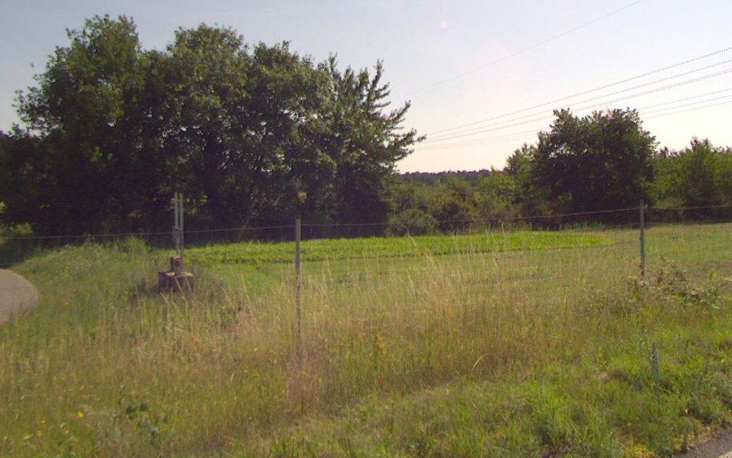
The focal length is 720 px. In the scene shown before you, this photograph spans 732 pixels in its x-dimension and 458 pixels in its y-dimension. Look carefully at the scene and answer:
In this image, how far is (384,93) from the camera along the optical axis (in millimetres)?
36620

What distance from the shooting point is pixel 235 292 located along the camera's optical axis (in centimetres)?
1711

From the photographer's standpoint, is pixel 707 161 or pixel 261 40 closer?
pixel 261 40

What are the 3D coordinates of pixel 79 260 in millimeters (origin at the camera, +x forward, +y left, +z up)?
(19910, 7997, -843)

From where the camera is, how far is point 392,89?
3648 cm

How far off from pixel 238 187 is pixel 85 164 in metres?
7.76

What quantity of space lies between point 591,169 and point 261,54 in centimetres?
2255

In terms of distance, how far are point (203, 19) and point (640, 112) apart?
2786 centimetres

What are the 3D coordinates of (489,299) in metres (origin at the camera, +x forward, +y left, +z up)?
(16.15, -2.72, -1.50)

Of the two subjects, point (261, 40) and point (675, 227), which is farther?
point (675, 227)

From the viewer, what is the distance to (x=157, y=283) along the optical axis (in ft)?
52.1

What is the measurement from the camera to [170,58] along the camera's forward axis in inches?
1095

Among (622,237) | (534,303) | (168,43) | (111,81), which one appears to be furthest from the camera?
(622,237)

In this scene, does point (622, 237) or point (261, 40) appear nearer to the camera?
point (261, 40)

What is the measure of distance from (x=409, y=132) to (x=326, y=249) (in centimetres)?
1257

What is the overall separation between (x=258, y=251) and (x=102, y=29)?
37.7 feet

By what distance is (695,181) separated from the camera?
49125 millimetres

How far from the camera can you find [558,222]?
41.0m

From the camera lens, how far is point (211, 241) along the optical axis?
2626 cm

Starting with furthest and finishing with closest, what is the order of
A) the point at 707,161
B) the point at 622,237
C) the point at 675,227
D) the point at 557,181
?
the point at 707,161 → the point at 557,181 → the point at 675,227 → the point at 622,237

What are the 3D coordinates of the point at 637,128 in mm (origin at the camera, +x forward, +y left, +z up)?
(45201, -17047, 6122)

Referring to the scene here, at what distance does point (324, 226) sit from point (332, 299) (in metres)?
16.3

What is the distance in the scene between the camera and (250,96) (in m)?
28.0
